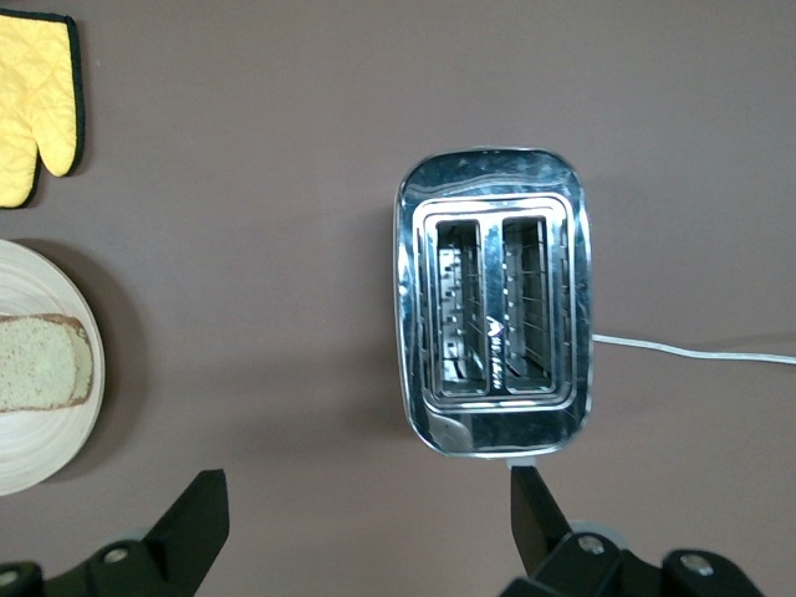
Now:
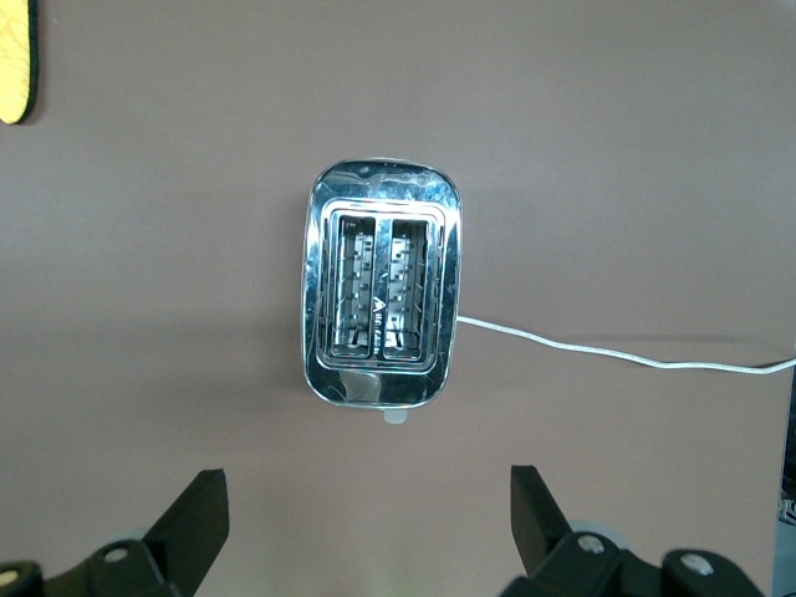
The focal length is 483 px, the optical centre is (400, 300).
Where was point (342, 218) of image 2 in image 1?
[439, 224]
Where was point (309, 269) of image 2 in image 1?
[404, 291]
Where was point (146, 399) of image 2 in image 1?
[221, 462]
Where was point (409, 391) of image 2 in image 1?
[544, 431]
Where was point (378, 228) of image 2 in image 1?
[485, 231]
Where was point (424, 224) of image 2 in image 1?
[536, 221]
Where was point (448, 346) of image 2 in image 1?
[587, 369]
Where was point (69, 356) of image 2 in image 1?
[135, 420]
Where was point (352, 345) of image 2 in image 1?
[460, 379]
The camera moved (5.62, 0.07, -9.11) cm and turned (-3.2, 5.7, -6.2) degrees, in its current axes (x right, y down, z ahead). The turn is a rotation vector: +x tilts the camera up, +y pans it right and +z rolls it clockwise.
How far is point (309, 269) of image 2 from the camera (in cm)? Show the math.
Match in image 1: (404, 291)
Lens distortion: small
Without the rotation = (404, 291) rotated by (3.2, -5.7, 6.2) degrees = (358, 262)
Disparity in x = 358 − 309 = 49 px
Pixels from centre = 358 − 400 = -42 px
Depth = (focal length × move right − pixels from centre × move ahead) ÷ disparity = (483 × 5.62 − (-42) × (-9.11)) ÷ 49 = (2714.46 − 382.62) ÷ 49 = 2331.84 ÷ 49 = 47.6 cm
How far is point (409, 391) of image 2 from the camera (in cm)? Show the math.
Match in image 1: (544, 431)
Lens distortion: small
Without the rotation = (544, 431) rotated by (3.2, -5.7, 6.2) degrees = (479, 412)
Disparity in x = 479 − 409 = 70 px
Pixels from centre = 479 − 400 = 79 px
Depth = (focal length × move right − pixels from centre × move ahead) ÷ disparity = (483 × 5.62 − 79 × (-9.11)) ÷ 70 = (2714.46 − (-719.69)) ÷ 70 = 3434.15 ÷ 70 = 49.1 cm
